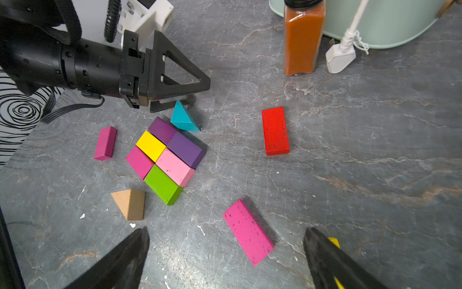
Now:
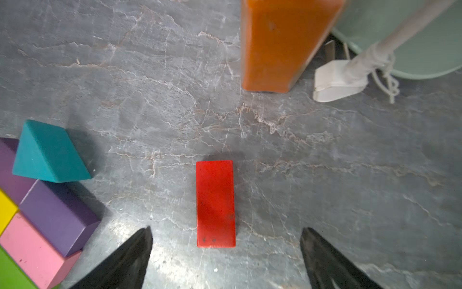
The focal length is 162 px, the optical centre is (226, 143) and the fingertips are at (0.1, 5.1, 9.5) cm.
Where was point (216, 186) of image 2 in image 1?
[273, 120]
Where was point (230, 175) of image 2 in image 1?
[282, 113]
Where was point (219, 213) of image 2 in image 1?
[277, 133]
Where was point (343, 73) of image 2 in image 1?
[339, 48]
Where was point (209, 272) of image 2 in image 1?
[273, 174]
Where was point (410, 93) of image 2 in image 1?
[395, 59]
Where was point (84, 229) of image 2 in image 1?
[201, 151]
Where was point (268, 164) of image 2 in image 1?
[305, 110]
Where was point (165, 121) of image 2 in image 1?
[240, 99]
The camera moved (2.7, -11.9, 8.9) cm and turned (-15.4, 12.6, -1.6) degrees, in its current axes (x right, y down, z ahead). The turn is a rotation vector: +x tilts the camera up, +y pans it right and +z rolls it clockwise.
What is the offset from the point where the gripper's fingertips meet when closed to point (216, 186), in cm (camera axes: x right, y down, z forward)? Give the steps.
Same point in image 1: (273, 120)
Lens distortion: small
Corrected for the turn = (273, 120) rotated by (15.4, -12.6, 1.6) degrees = (239, 75)
Parallax in y = 75 - 186 = -111 px
Pixels from centre = 75 - 143 = -68 px
Depth = (focal length × move down - pixels from centre × move ahead) / parallax = (162 × (-11.9) - (-68) × 8.9) / (-111) = (-1927.8 - (-605.2)) / (-111) = -1322.6 / (-111) = 11.9 cm
Right of the camera ≈ -0.7 cm
Down from the camera ≈ 2.9 cm
Offset = (right, down, depth) - fingertips = (-0.7, 2.9, 11.9) - (0.1, 5.1, 9.5) = (-0.8, -2.2, 2.4) cm
Is that point where the fingertips would close? no
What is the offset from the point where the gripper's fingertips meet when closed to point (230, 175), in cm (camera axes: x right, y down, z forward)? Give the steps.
Same point in image 1: (282, 113)
Lens distortion: small
Corrected for the turn = (282, 113) rotated by (15.4, -12.6, 1.6) degrees = (249, 68)
Parallax in y = 68 - 175 = -107 px
Pixels from centre = 68 - 143 = -75 px
Depth = (focal length × move down - pixels from centre × move ahead) / parallax = (162 × (-11.9) - (-75) × 8.9) / (-107) = (-1927.8 - (-667.5)) / (-107) = -1260.3 / (-107) = 11.8 cm
Right of the camera = (x - centre x) × depth / focal length = (230 - 226) × 11.8 / 162 = 0.3 cm
Down from the camera = (y - centre y) × depth / focal length = (175 - 143) × 11.8 / 162 = 2.3 cm
Offset = (right, down, depth) - fingertips = (0.3, 2.3, 11.8) - (0.1, 5.1, 9.5) = (0.2, -2.8, 2.3) cm
Is that point where the fingertips would close? no
